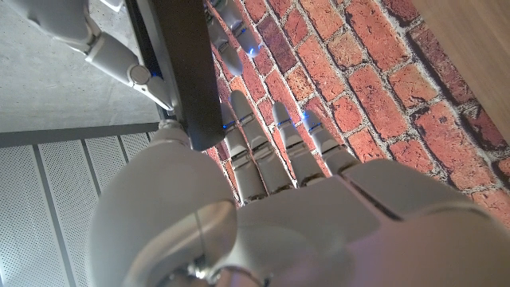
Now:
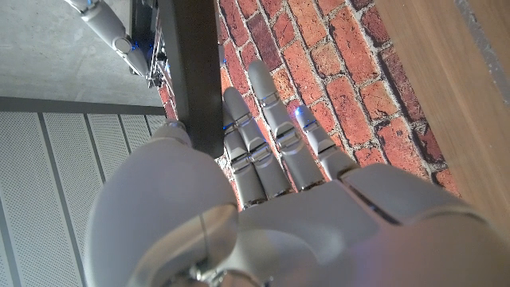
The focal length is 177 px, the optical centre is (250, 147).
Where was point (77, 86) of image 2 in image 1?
[110, 112]
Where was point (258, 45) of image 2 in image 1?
[270, 48]
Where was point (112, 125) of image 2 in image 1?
[142, 143]
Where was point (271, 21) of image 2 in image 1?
[281, 21]
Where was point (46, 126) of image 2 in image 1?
[88, 151]
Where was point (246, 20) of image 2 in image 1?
[256, 24]
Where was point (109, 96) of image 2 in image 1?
[137, 116]
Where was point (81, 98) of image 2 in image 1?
[114, 122]
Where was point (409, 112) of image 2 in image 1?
[453, 94]
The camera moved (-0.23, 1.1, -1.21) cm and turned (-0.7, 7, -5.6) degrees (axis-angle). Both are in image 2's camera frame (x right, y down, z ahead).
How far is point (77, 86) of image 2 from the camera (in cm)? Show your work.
Same point in image 1: (110, 112)
Lens distortion: small
Without the rotation = (110, 112) rotated by (0.7, -7, 5.6) degrees = (75, 89)
Parallax in y = 89 - 86 = 3 px, too small to triangulate
Depth ≈ 106.3 cm
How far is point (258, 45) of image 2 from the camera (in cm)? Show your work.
Same point in image 1: (270, 48)
Lens distortion: small, but non-square pixels can throw off triangulation
Depth ≈ 60.7 cm
